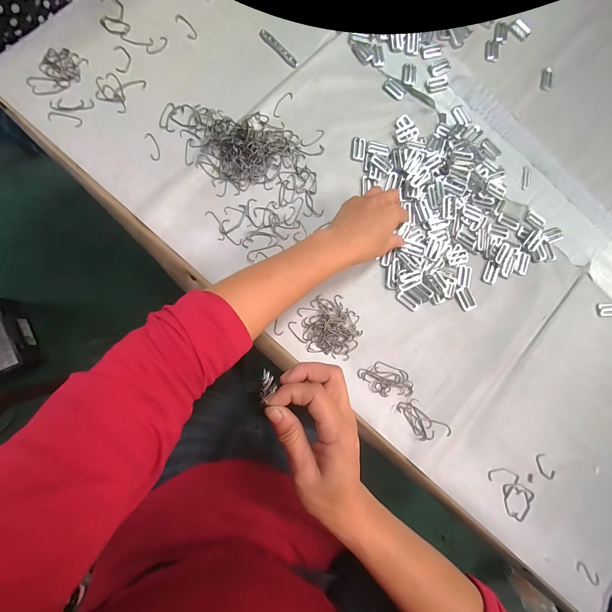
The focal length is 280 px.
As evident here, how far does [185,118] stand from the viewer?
1.206 ft

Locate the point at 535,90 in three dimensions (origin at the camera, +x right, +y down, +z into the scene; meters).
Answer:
(0.361, -0.339, 0.441)

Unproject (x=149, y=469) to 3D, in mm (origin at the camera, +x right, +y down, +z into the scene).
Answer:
(-98, 102, 175)

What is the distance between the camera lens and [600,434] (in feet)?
1.309

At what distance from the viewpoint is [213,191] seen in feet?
1.187

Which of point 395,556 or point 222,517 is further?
point 222,517

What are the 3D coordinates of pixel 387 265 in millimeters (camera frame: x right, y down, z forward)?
(110, -55, 377)

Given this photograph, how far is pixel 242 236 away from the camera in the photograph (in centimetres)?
36.0

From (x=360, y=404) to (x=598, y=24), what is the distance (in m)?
0.730

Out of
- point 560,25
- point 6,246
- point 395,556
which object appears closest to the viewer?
point 395,556

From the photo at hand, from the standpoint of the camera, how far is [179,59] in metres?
0.375

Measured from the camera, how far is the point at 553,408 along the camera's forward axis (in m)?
0.398

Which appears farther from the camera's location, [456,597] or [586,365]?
[586,365]

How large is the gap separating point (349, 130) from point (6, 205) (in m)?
1.458

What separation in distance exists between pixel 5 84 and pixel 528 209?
0.717 meters

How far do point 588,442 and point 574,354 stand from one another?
0.411 feet

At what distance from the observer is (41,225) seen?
1106 mm

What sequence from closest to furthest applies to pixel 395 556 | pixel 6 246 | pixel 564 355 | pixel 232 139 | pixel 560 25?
pixel 395 556 < pixel 232 139 < pixel 564 355 < pixel 560 25 < pixel 6 246

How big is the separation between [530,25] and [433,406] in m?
0.604

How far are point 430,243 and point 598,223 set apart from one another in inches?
11.18

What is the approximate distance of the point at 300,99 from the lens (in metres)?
0.388

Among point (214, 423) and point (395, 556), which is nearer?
point (395, 556)

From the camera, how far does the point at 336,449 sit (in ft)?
0.662
